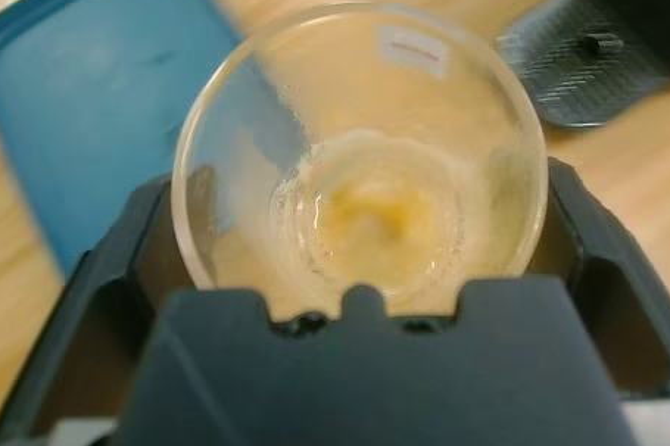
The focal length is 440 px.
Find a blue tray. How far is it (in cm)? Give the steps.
Position in the image: (90, 71)
Edges: (7, 159), (225, 19)
Size in the image = sqrt((225 - 7)^2 + (159 - 19)^2) = 259 px
Real size: about 17.0 cm
Distance from the camera = focal length * real size / size in the image = 440 * 17.0 / 259 = 28.9 cm
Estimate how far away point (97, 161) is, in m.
0.283
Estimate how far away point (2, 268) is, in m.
0.270
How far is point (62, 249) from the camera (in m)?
0.268
